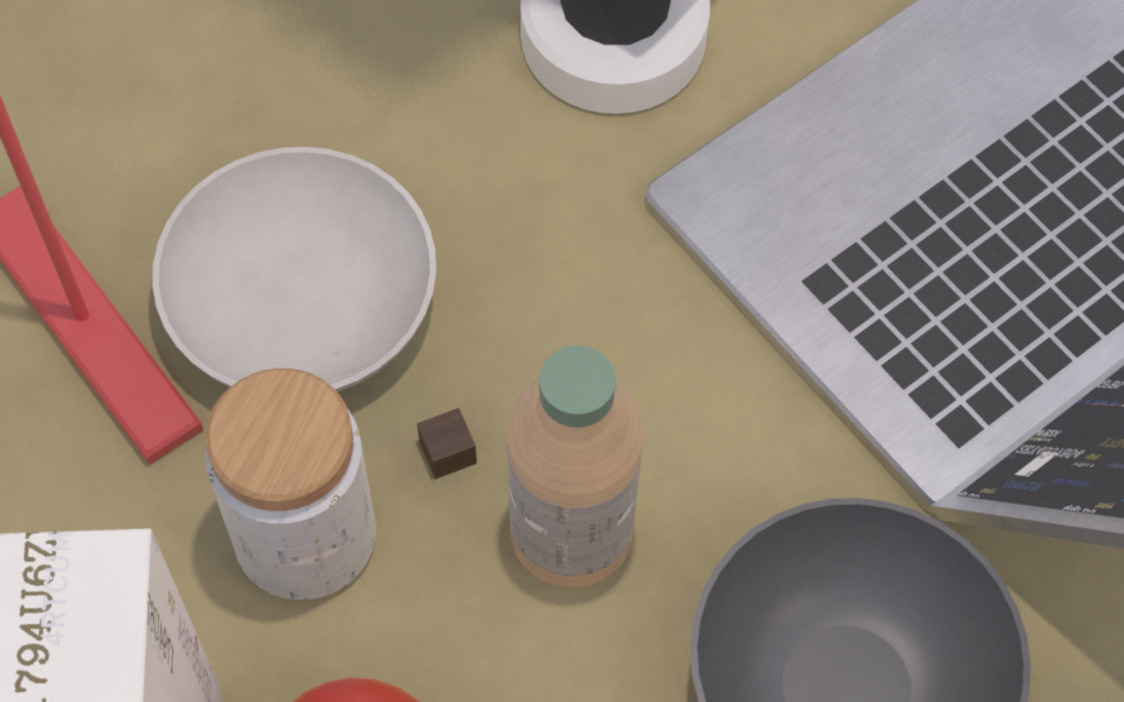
Given 20 inches, is the point at <739, 132> nearer the camera than that? (yes/no)
Answer: No.
the depth at the point at <421, 468>?
Answer: 40.0 inches.
Does the bowl near <294, 268> or the bottle near <573, 469> sit farther from the camera?
Answer: The bowl.
What's the distance from my viewpoint to the cube near <447, 443>?
Answer: 39.3 inches.
